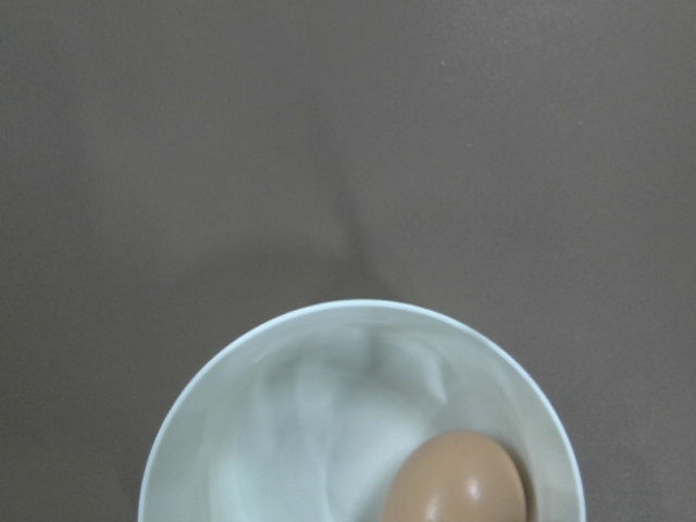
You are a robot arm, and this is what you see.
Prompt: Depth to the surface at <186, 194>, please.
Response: 7.1 inches

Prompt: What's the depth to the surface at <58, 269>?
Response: 7.0 inches

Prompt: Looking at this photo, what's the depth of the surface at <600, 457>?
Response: 7.3 inches

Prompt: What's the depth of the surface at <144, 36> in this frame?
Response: 7.1 inches

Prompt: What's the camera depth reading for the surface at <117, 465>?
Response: 7.1 inches

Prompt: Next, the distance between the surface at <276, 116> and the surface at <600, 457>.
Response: 6.7 inches

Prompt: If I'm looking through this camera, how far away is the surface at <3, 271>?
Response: 7.0 inches

